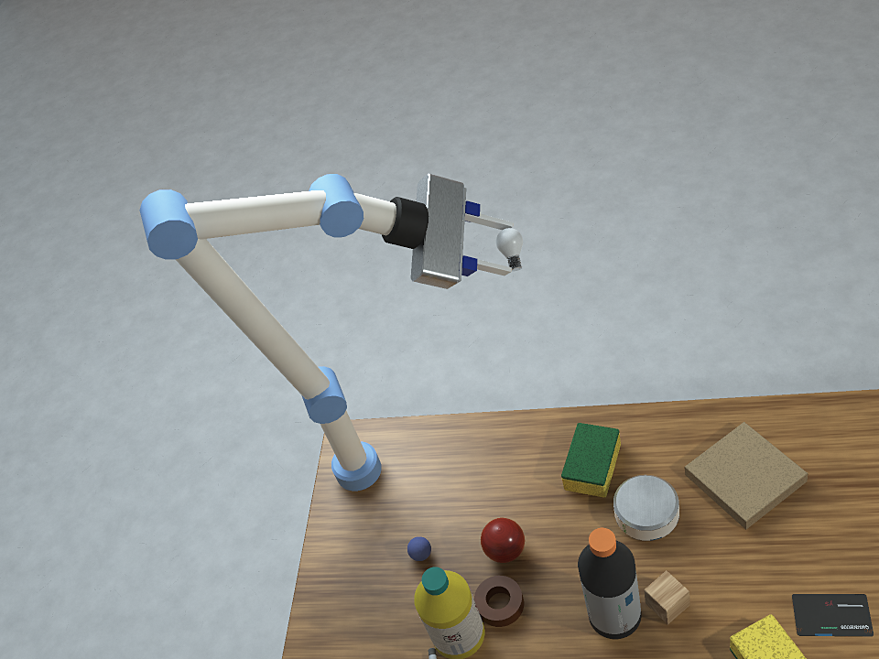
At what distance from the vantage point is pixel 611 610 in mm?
1182

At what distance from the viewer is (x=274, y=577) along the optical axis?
7.914 feet

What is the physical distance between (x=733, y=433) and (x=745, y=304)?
137.2 cm

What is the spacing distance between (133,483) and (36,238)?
124.7cm

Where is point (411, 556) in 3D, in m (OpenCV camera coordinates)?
(-0.038, 0.307, 1.353)

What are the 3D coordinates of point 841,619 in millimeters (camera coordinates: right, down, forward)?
(481, 347, 1199)

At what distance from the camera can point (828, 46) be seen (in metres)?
3.308

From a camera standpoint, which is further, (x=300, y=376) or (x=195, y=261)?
(x=300, y=376)

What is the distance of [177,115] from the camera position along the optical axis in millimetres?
3841

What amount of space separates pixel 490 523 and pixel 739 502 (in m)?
0.326

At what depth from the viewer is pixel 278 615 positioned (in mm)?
2342

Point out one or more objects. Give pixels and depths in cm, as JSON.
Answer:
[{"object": "sponge", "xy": [591, 459], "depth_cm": 137.5}]

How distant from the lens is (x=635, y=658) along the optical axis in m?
1.220

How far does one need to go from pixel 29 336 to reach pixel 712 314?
209.0cm

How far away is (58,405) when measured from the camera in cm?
294.6

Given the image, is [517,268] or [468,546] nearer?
[517,268]

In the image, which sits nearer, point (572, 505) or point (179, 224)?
point (179, 224)

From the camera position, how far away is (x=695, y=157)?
308.4cm
